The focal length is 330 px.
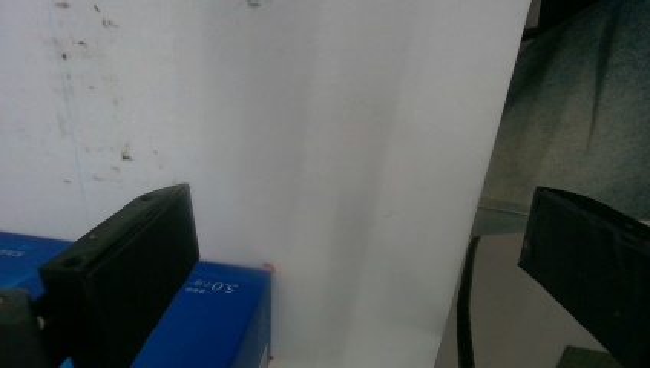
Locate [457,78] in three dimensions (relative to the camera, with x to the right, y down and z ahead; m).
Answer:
(0.081, -0.063, 0.201)

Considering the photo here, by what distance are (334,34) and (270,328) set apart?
0.231 metres

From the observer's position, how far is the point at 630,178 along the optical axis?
0.304 meters

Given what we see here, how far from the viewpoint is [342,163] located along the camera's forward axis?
0.739ft

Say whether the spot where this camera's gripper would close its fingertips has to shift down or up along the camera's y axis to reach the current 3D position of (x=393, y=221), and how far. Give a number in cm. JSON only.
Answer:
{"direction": "down", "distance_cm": 2.0}

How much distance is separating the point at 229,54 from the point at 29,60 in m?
0.142

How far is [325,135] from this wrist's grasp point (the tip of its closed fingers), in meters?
0.115

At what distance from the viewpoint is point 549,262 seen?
3.27 inches

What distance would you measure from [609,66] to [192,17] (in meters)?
0.351

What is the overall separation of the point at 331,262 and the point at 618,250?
0.199 m

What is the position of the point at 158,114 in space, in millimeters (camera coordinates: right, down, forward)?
(-114, -48, 228)

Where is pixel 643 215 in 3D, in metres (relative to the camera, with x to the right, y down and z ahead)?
(0.311, 0.031, 0.321)

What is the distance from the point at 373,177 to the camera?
0.226m

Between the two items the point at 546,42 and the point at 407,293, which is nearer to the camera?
the point at 407,293

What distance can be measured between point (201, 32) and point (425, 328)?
26.8cm

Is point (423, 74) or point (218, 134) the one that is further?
point (218, 134)

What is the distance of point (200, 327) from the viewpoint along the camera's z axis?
204 millimetres

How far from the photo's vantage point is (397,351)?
27.3 cm

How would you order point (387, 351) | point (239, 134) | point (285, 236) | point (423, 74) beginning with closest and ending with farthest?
point (423, 74) < point (239, 134) < point (285, 236) < point (387, 351)

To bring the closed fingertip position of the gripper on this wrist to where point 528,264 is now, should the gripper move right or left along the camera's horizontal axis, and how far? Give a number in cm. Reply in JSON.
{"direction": "right", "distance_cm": 4.6}

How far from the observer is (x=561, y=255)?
0.079m

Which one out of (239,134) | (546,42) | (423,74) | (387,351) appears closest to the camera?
(423,74)

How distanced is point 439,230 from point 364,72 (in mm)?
120

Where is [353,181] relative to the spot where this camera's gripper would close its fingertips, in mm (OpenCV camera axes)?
(10, -8, 116)

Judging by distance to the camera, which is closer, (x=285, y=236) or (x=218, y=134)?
(x=218, y=134)

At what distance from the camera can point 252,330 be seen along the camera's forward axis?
21.8cm

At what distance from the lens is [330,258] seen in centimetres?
25.0
